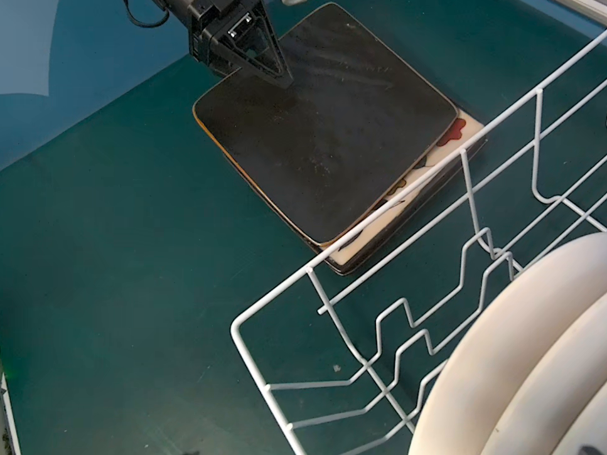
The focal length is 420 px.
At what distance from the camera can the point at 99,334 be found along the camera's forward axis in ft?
1.54

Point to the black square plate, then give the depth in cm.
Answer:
(333, 126), 47.0 cm

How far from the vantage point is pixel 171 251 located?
1.622 feet

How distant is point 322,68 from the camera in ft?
1.70

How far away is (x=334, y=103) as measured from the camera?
0.49 metres

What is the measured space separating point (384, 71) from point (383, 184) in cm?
14.8

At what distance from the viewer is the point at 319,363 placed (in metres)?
0.38

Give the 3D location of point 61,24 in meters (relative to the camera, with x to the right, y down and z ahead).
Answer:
(-0.312, -0.251, 0.630)

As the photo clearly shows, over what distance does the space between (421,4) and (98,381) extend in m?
0.58

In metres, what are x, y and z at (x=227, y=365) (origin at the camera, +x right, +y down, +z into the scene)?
(-0.066, 0.119, 0.405)

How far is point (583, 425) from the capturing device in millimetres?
144

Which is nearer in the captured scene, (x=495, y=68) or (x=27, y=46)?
(x=495, y=68)

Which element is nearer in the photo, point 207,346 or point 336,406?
point 336,406

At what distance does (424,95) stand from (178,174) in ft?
1.01

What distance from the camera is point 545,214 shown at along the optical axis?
36.8cm

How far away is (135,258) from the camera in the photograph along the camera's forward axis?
504 mm

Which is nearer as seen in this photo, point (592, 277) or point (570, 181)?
point (592, 277)

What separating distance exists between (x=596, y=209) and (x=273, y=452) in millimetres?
349
